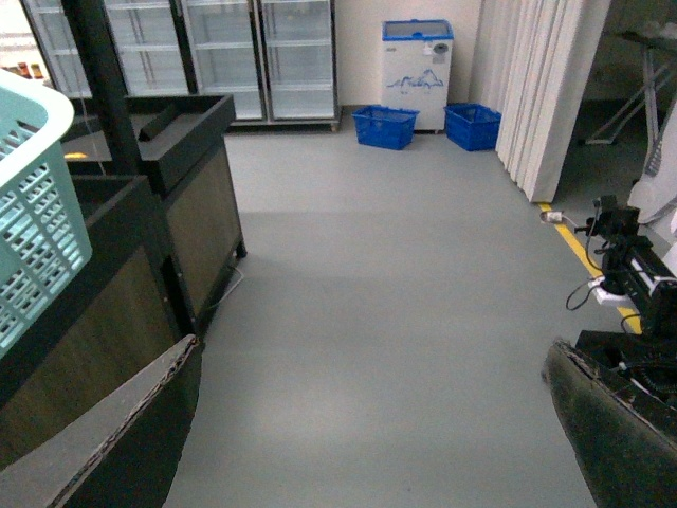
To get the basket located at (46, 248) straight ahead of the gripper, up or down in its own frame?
Go down.

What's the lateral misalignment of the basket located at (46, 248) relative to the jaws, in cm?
Best guess: 26.2 centimeters to the left.

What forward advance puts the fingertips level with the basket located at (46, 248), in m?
Roughly 0.241 meters ahead of the tips.

